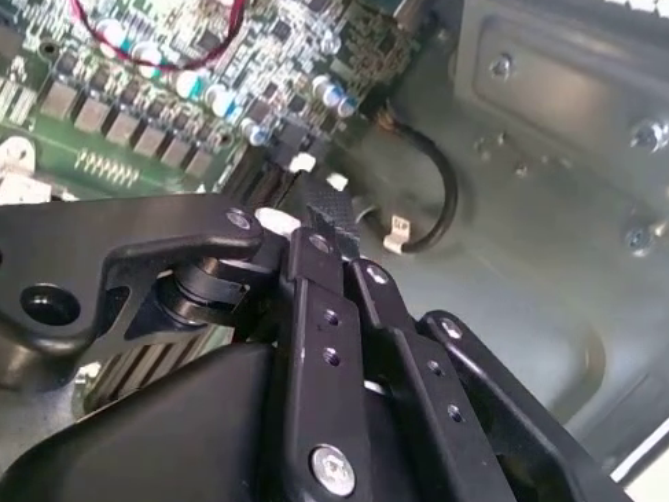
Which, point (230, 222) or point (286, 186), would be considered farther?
point (286, 186)

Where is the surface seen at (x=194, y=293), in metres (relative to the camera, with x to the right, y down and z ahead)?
(-0.027, 0.008, 0.104)

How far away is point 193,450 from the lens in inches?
2.57

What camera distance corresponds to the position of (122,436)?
6.2 cm

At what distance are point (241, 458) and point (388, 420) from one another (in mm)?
30

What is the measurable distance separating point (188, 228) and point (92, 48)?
0.289ft

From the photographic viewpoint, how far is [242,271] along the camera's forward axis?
108 mm

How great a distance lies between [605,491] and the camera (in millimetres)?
95

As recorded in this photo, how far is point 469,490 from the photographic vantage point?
7.2 centimetres

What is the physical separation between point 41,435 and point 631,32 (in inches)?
5.43

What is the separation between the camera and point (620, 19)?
0.405ft

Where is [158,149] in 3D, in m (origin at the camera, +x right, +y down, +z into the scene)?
(-0.060, -0.035, 0.179)

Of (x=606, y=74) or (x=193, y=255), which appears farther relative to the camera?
(x=606, y=74)

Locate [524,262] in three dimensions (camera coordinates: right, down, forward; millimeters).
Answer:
(61, 3, 181)

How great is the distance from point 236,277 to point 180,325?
0.014 meters

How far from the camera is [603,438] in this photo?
15.2 cm

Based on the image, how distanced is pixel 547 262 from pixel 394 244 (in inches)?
2.22

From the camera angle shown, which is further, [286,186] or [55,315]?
[286,186]

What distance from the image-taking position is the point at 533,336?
0.572ft

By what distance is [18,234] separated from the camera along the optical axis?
74mm

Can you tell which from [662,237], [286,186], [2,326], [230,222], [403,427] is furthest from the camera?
[286,186]

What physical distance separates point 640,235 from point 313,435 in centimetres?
12.6

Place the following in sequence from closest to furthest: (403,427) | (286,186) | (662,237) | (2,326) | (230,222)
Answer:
(2,326)
(403,427)
(230,222)
(662,237)
(286,186)
